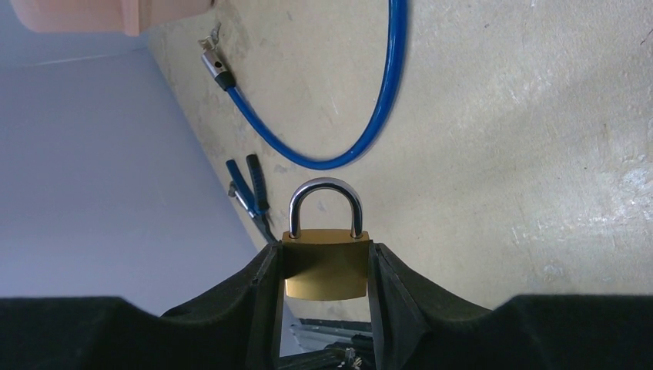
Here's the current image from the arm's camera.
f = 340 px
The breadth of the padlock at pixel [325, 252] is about 1.4 inches.
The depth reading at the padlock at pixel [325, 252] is 5.5 inches.
